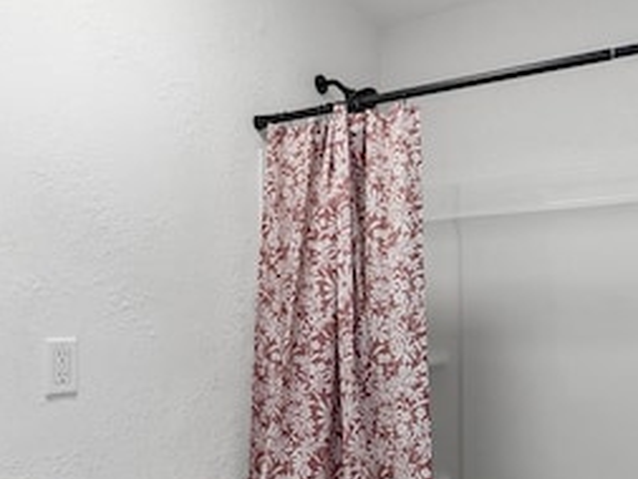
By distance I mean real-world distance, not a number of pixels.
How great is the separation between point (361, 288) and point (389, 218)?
21cm

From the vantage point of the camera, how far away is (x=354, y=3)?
8.46ft

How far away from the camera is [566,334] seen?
7.17 ft

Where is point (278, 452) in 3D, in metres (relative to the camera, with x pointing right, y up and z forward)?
(-0.10, -0.59, 1.77)

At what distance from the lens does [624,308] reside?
2.09m

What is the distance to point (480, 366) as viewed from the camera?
7.67 ft

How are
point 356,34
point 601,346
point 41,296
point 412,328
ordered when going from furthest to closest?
point 356,34 > point 601,346 > point 412,328 > point 41,296

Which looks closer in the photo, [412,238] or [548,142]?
[412,238]

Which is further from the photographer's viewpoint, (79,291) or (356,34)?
(356,34)

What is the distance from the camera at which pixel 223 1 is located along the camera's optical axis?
198 cm

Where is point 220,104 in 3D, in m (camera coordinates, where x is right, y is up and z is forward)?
(-0.26, 0.36, 1.92)

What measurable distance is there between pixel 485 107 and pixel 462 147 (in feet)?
0.54

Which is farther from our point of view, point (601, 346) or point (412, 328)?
point (601, 346)

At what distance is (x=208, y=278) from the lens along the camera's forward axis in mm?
1809

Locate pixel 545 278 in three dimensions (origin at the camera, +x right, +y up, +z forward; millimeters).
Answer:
(803, -145, 2253)

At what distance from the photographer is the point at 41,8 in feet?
4.96

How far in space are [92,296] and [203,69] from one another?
2.34 feet

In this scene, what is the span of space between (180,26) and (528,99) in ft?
4.02

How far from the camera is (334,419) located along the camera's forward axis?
1.77m

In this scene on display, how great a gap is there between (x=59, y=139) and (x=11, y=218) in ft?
0.69

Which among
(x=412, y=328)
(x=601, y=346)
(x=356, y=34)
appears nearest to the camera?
(x=412, y=328)

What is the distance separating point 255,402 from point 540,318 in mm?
1049

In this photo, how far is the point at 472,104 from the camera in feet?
8.19
